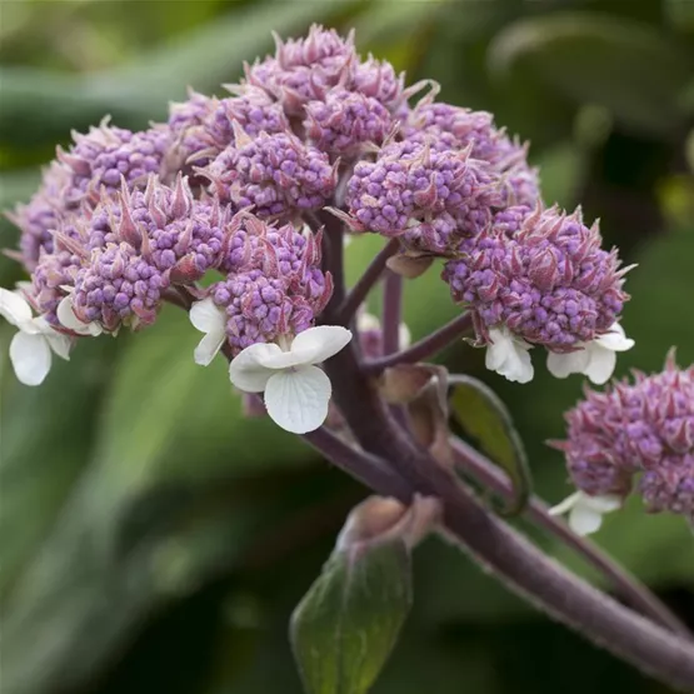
Input: what is distance of the white sterile floret near (291, 377) to the camera
Tell me briefly.
Output: 31.2 centimetres from the camera.
Input: Checking: how far is the thin stem near (570, 538) from the white sterile floret near (291, 377)? Tell me briefly.
Output: roughly 12.1 centimetres
Input: I want to know how far the green leaf near (492, 433) is from the camera. Tell me briefly.
Output: Around 38.5 centimetres.
Input: How far does the camera sit from pixel (589, 488)? Tell me briefly.
Output: Around 36.6 centimetres.
Input: How much further from the camera does the thin stem near (570, 538) appear to be than the flower cluster near (543, 294)? Tell me briefly.
Output: Looks like 8.3 centimetres.
Input: The green leaf near (492, 433) is how far from pixel (374, 136)? Tell me briefly.
Output: Somewhere around 8.2 centimetres.
